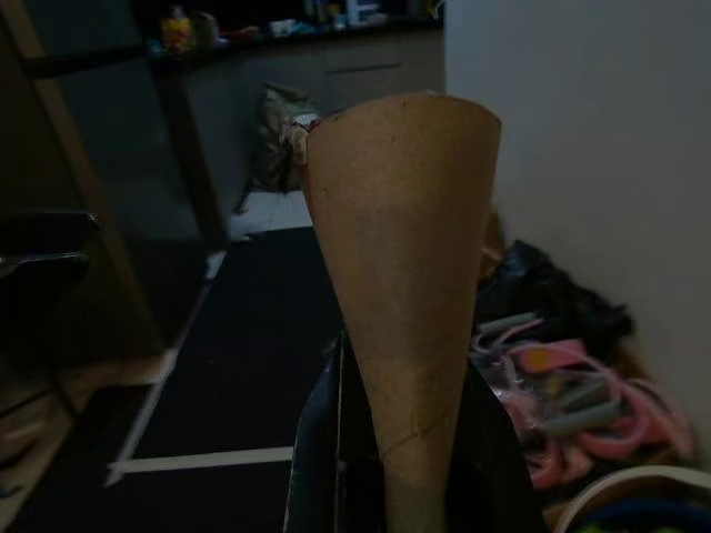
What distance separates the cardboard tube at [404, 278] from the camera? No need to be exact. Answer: 6cm
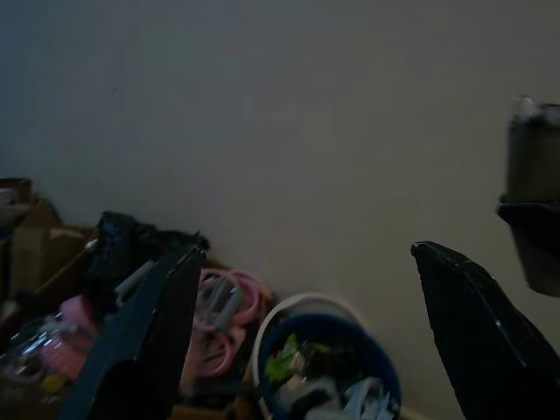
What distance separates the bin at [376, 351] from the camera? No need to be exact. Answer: 74cm
